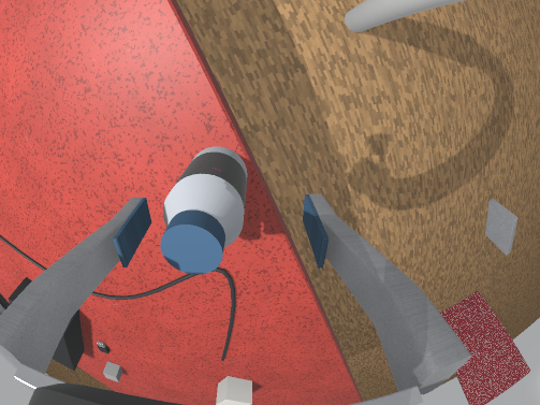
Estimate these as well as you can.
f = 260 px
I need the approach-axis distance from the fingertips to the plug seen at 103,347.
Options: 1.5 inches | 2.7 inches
2.7 inches
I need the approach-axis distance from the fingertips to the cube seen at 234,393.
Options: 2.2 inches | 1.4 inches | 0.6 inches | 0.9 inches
1.4 inches
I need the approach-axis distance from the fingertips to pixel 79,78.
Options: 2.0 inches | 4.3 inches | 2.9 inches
2.9 inches
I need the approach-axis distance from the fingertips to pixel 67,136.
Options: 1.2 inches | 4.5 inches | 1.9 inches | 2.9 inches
2.9 inches
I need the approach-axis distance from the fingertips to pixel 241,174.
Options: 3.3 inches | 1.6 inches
1.6 inches
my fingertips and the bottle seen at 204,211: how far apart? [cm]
1.6 centimetres.
